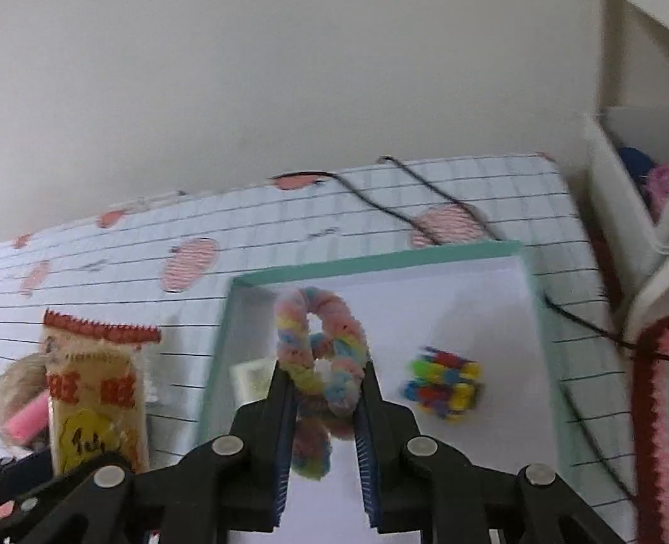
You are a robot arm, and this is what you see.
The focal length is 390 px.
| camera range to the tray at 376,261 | 11.3 inches. |
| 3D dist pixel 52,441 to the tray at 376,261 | 9.3 inches. |
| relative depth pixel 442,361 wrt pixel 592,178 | -7.0 inches. |
